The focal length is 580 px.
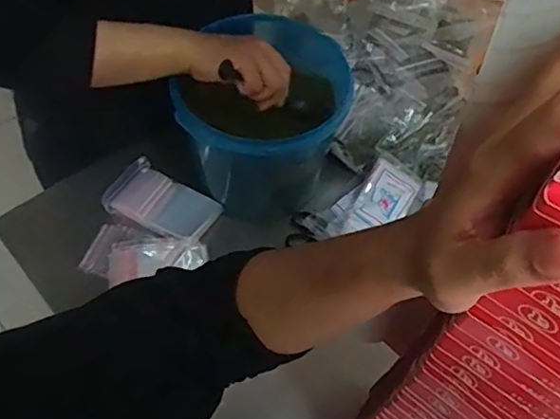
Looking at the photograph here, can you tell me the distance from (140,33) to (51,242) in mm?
381

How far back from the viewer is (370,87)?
747mm

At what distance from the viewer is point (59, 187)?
0.794 metres

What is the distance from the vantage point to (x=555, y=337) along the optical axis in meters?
0.231

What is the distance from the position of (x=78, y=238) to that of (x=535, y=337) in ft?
2.333

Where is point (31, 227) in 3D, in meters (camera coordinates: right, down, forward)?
(-0.342, 0.026, 0.802)

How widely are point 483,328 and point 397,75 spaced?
0.537m

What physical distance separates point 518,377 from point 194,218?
20.08 inches

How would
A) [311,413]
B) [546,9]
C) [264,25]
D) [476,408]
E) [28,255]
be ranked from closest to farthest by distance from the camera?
[546,9]
[476,408]
[311,413]
[264,25]
[28,255]

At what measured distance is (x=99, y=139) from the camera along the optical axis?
98.7cm

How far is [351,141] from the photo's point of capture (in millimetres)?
774

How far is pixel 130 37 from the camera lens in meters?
0.562

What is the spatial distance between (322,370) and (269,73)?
328mm

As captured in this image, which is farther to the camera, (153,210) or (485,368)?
(153,210)

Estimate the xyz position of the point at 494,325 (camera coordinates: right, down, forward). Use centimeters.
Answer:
(9.8, 5.3, 26.1)

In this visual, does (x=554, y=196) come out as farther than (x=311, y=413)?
No

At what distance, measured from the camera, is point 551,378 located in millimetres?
263

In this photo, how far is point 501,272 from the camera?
19.1 cm

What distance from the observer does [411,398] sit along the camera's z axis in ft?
1.285

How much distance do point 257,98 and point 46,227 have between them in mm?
380

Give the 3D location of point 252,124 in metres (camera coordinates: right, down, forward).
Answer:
(-0.033, -0.099, 0.677)

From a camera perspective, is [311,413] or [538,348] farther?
[311,413]

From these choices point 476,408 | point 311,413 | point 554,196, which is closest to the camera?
point 554,196
